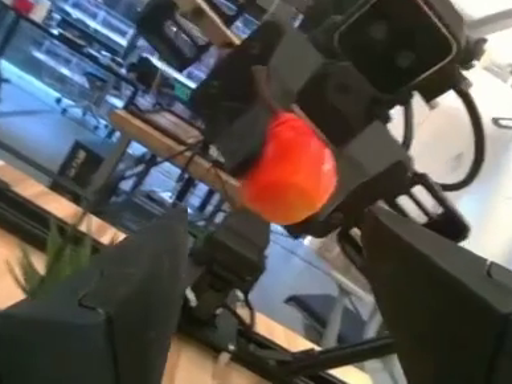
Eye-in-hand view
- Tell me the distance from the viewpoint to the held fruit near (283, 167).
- 0.12 metres
